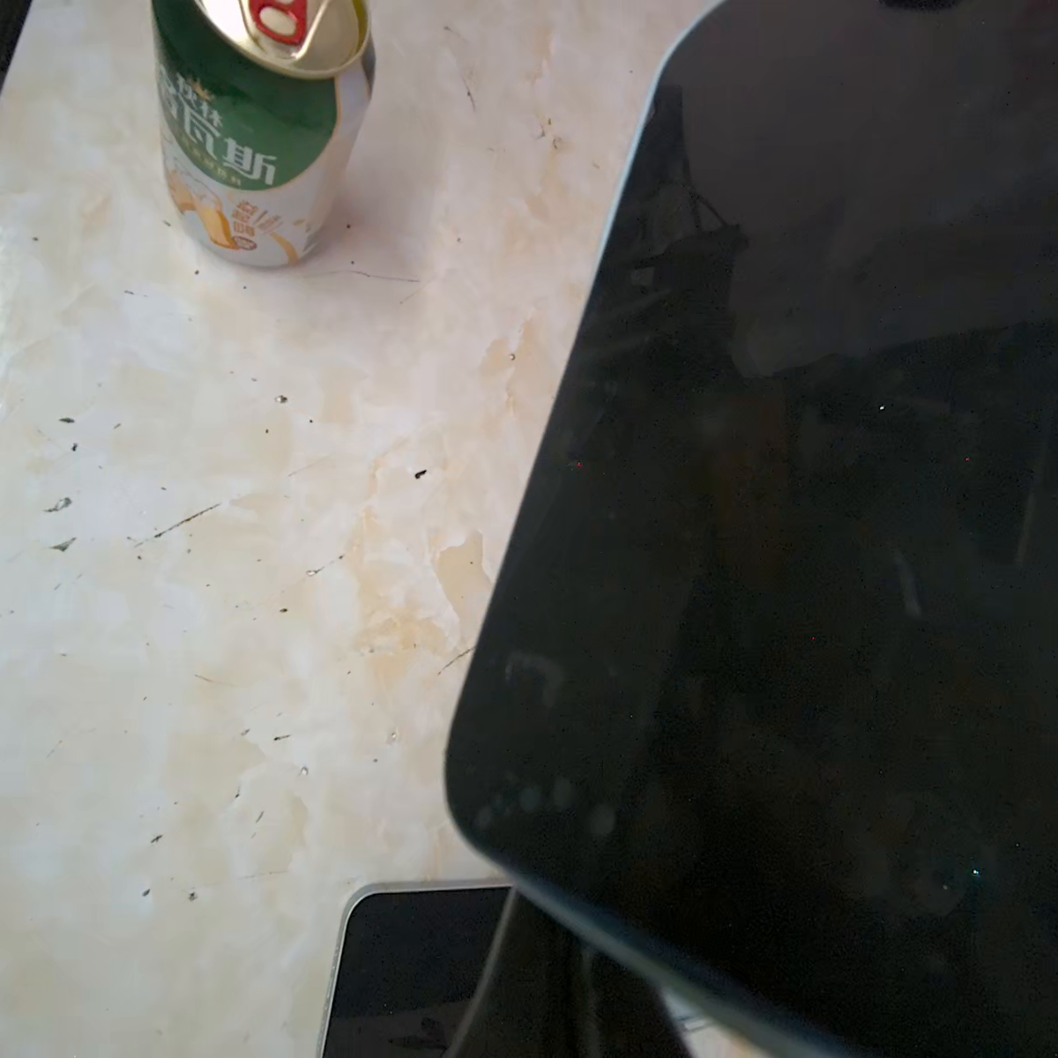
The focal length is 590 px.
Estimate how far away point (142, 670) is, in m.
0.232
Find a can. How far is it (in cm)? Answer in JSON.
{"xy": [264, 68], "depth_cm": 17.6}
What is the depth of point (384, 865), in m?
0.269
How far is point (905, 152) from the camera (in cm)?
6.9
